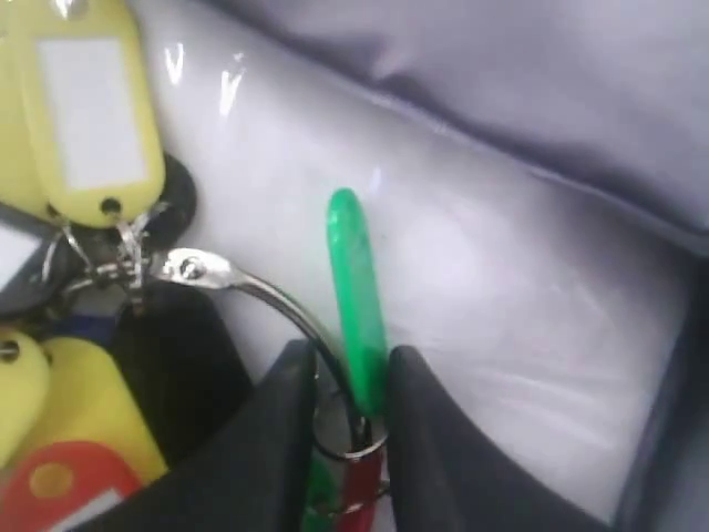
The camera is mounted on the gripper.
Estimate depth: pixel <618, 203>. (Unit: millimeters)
Roughly 119 millimeters
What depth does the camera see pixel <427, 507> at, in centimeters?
Roughly 6.6 centimeters
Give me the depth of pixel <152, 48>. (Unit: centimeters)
Roughly 10.8 centimeters
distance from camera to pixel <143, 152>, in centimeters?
Roughly 10.2 centimeters
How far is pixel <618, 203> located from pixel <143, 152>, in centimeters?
Roughly 9.8 centimeters
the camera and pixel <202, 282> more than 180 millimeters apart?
No
